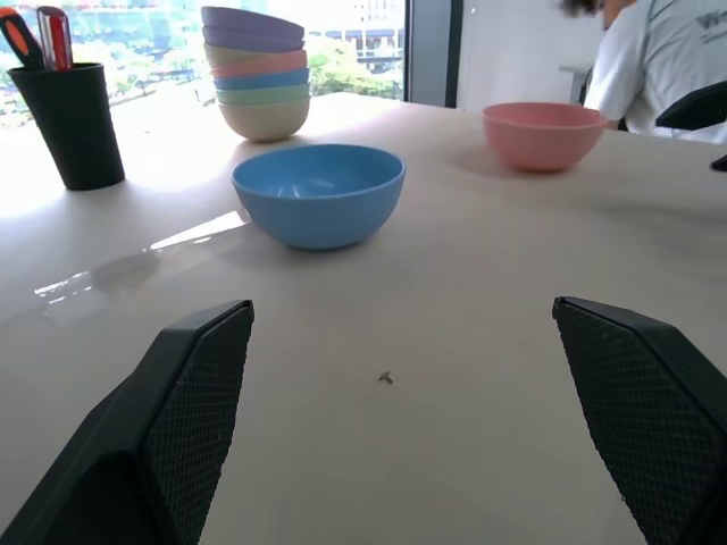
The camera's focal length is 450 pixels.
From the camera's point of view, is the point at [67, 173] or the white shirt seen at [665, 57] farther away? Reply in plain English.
For the white shirt seen at [665, 57] versus the point at [67, 173], the deeper object is the white shirt seen at [665, 57].

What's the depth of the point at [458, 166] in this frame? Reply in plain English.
The point at [458, 166] appears at a camera distance of 52.4 centimeters.

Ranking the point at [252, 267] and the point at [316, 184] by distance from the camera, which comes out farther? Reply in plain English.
When the point at [252, 267] and the point at [316, 184] are compared by camera distance, the farther is the point at [316, 184].

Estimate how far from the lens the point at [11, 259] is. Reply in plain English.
The estimated depth of the point at [11, 259] from the camera is 36.8 centimeters.

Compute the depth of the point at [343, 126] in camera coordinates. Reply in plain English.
Looking through the camera, the point at [343, 126] is about 73.2 centimeters away.

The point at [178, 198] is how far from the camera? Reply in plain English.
In this image, the depth of the point at [178, 198] is roughly 47.2 centimeters.

